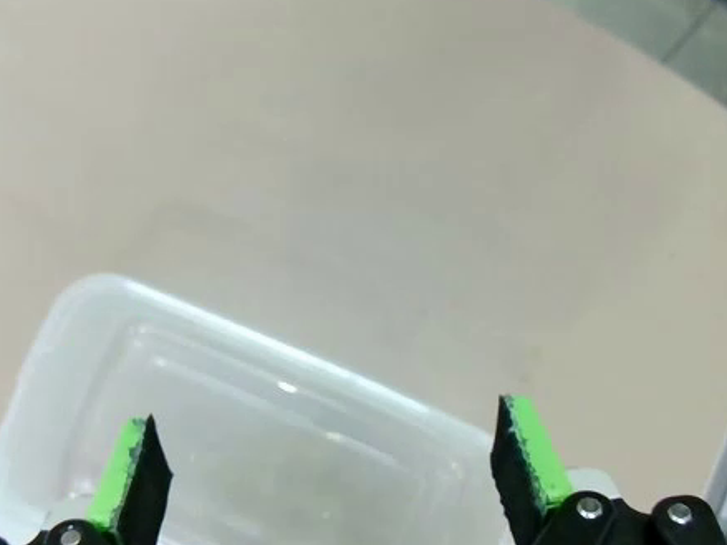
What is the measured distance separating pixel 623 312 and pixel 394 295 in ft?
0.650

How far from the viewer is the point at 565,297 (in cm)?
47.2

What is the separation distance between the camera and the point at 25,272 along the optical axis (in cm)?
42.5

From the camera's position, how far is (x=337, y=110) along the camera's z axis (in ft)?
1.552

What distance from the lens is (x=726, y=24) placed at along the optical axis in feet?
5.501

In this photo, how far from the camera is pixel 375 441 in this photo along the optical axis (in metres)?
0.439

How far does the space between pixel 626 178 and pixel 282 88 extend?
1.008ft

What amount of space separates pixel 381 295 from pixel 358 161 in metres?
0.107

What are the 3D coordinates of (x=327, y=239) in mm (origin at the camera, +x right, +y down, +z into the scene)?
(-28, -25, 457)

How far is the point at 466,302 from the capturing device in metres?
0.462

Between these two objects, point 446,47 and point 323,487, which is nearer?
point 323,487

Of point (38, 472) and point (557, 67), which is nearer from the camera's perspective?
point (38, 472)

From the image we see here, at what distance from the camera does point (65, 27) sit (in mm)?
459

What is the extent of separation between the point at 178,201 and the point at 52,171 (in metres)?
0.113

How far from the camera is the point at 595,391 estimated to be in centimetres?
46.5

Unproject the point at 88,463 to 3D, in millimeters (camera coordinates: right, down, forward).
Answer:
(-208, 146, 410)

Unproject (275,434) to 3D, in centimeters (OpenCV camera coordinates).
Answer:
(-6.4, 12.0, 43.0)

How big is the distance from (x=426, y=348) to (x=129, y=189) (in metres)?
0.262

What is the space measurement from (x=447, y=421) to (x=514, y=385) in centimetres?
6.4

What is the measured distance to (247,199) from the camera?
0.454 m
